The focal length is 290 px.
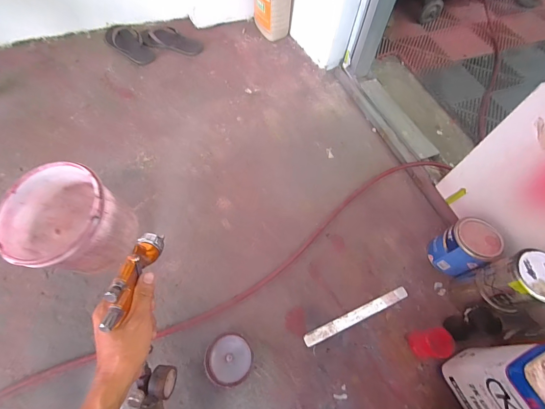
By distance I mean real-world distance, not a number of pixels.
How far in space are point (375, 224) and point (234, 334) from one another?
18.62 inches

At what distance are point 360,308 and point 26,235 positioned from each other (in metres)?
0.685

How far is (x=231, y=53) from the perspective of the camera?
1.180 m

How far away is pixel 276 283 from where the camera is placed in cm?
75.5

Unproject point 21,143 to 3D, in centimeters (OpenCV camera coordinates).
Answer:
(-80.0, -19.5, 89.8)

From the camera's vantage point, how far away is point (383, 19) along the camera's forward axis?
0.955 m

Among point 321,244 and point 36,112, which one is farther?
point 36,112

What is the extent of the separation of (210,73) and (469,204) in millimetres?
979

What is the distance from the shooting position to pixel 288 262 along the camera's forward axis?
78.4cm

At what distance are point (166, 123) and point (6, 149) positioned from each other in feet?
1.597

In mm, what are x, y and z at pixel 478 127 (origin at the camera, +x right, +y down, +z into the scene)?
(715, -271, 1030)

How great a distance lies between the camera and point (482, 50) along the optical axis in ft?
4.193

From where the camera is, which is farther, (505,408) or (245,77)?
(245,77)

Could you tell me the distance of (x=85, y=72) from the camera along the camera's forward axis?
1084 millimetres

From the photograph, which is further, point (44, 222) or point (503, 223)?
point (503, 223)

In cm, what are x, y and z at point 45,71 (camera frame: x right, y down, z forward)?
(-88.4, -52.0, 108.8)

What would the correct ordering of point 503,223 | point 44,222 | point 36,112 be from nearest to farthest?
point 44,222 < point 503,223 < point 36,112

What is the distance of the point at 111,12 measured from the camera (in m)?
1.217

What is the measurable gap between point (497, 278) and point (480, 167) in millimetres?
274

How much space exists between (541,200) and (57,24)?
172.7 cm

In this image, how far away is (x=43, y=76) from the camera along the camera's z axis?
3.520ft

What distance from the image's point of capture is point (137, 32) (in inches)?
46.18

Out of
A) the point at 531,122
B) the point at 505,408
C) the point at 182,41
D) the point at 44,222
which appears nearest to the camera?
the point at 44,222
